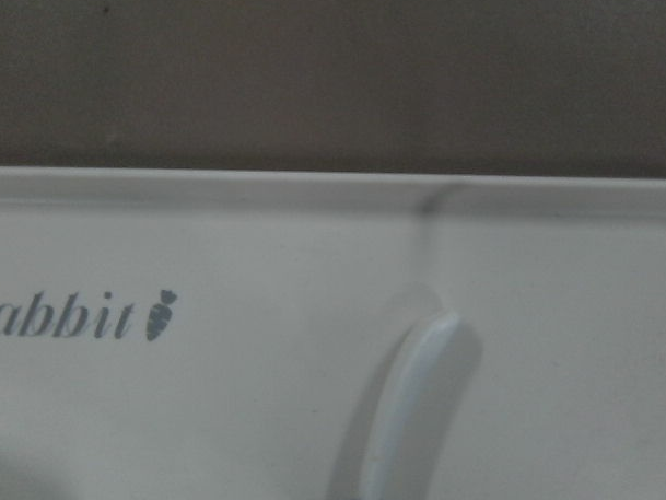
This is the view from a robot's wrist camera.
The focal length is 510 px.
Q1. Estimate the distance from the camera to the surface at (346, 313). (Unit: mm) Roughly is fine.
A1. 164 millimeters.

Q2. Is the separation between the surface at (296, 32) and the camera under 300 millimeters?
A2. Yes.

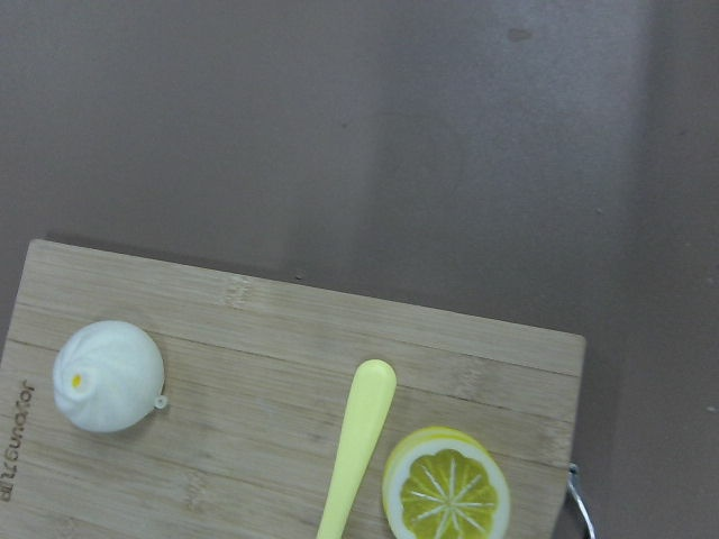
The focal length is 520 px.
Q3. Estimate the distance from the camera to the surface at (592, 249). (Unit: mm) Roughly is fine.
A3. 279 millimeters.

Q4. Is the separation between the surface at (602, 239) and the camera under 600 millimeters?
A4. Yes.

